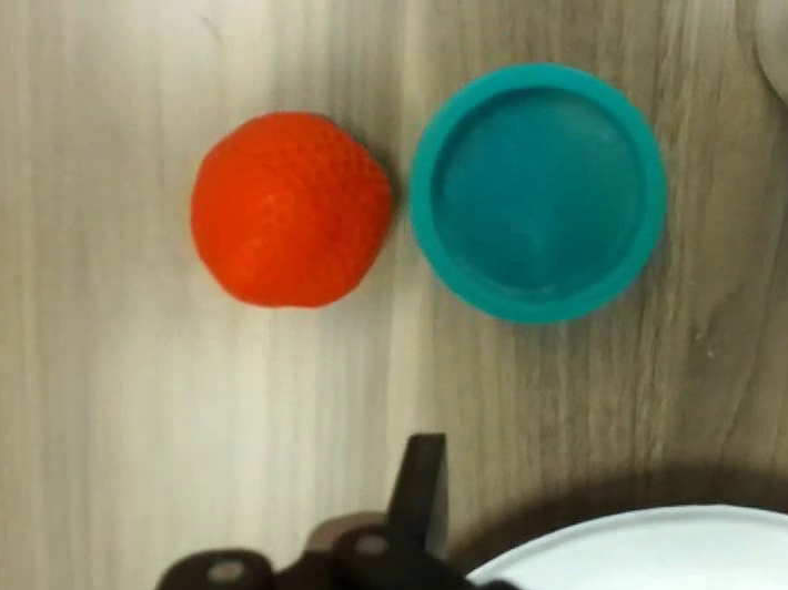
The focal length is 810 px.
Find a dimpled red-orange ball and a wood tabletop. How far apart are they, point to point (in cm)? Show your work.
Dimpled red-orange ball: at (291, 210), depth ≈ 16.6 cm
Wood tabletop: at (111, 414), depth ≈ 22.4 cm
Offset across the image ≈ 8.0 cm
Depth offset = 22.4 − 16.6 = 5.8 cm
Distance = √(offset across the image² + depth offset²) = √(8.0² + 5.8²) = 9.9 cm
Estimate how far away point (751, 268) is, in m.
0.224
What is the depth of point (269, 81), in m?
0.200
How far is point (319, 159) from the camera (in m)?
0.171
